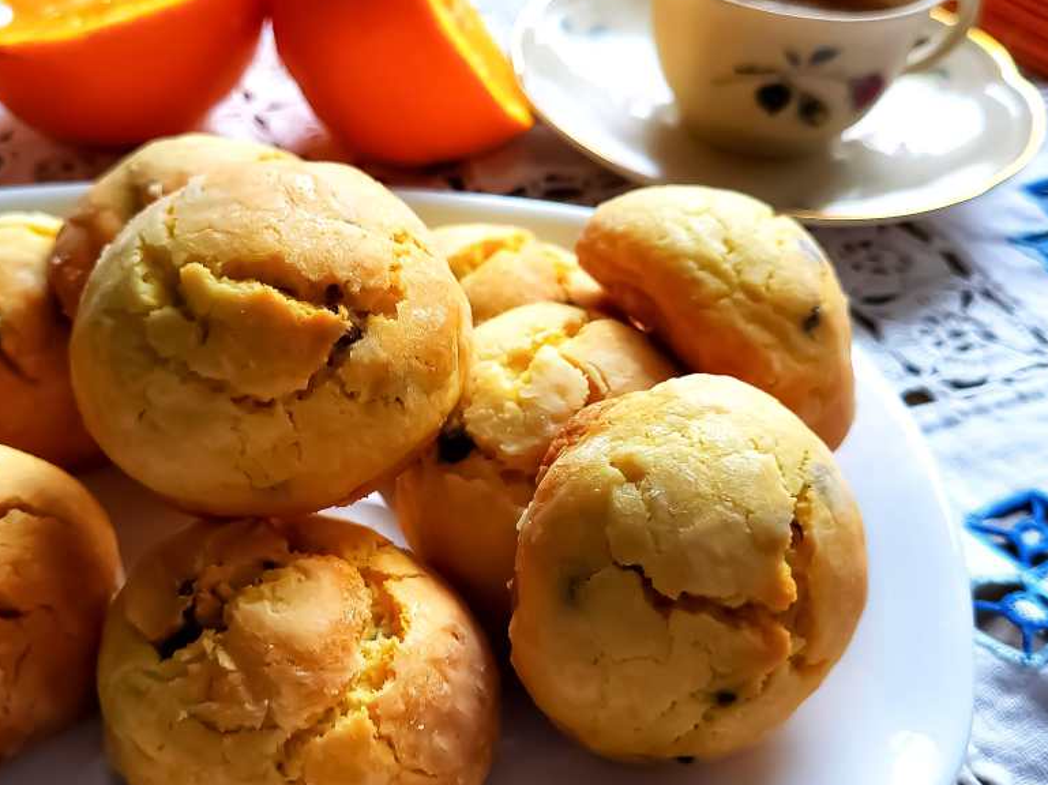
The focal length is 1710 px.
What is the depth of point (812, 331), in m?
0.299
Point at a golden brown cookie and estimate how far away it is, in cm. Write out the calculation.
Pixel: (269, 341)
Edge pixels: (76, 390), (459, 292)
Span in pixels = sqrt((459 - 76)**2 + (390 - 292)**2) = 395 px
Real span ~ 6.4 cm
Depth = focal length * real span / span in pixels = 1710 * 6.4 / 395 = 27.7 cm
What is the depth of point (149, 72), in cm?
40.4
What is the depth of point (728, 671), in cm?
26.3
